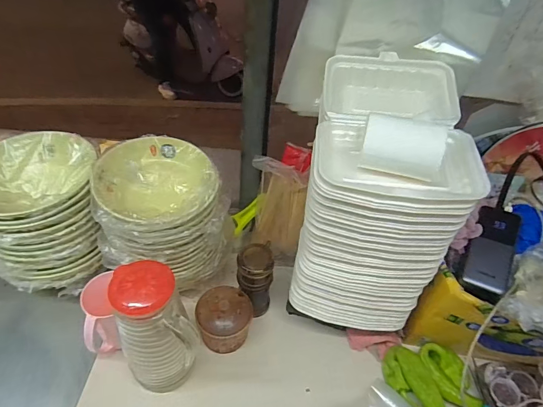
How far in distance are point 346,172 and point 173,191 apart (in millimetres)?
293

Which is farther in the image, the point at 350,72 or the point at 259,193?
the point at 259,193

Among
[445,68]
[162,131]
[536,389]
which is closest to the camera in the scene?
[445,68]

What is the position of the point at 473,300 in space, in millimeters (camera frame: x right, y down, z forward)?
(258, 124, 469)

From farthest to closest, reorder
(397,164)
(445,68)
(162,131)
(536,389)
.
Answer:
(162,131) > (536,389) > (445,68) > (397,164)

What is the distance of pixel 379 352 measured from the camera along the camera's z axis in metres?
0.603

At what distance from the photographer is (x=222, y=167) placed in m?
1.038

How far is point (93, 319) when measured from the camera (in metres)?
0.500

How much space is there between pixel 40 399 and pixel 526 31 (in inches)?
33.65

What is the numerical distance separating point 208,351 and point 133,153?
338mm

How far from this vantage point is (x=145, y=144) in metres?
0.588

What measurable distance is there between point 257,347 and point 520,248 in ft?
1.387

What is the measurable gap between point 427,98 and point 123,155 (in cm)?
45.3

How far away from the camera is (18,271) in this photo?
0.544 m

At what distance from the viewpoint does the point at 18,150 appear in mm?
582

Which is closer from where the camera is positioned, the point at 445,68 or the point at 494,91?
the point at 445,68

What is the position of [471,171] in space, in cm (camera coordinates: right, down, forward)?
(22.7, -3.6, 41.5)

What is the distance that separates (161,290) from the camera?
16.68 inches

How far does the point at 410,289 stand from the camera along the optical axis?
1.666ft

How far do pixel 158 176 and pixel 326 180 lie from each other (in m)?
0.319

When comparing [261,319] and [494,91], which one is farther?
[261,319]

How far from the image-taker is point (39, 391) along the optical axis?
1.714ft

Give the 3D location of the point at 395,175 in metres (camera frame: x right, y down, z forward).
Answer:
(0.141, -0.032, 0.414)
